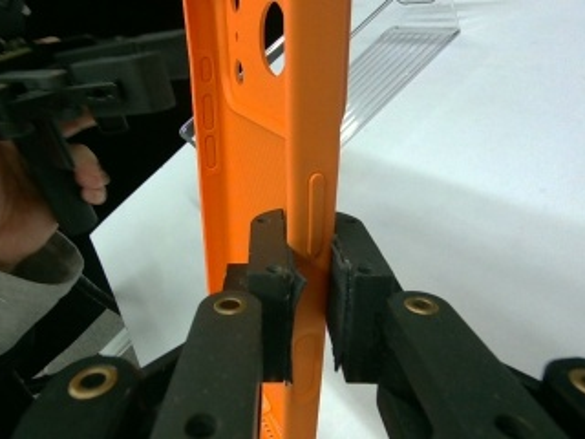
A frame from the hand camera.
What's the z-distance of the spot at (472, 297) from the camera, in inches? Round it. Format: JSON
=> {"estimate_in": 8}
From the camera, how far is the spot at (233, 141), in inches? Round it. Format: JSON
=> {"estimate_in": 5}
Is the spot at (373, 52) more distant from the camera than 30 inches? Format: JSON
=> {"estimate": false}
